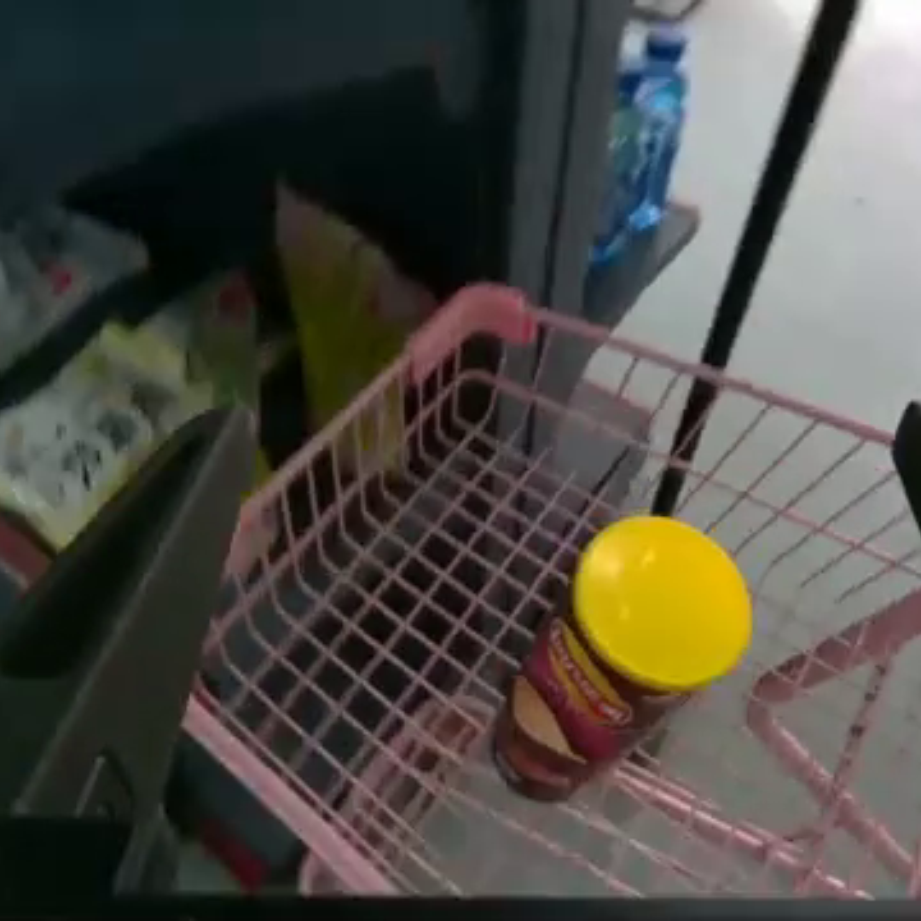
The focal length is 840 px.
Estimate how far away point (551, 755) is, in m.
0.403
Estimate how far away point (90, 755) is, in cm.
7.4
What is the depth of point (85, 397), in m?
0.703
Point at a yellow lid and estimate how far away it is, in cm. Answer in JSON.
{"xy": [663, 599], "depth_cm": 33.1}
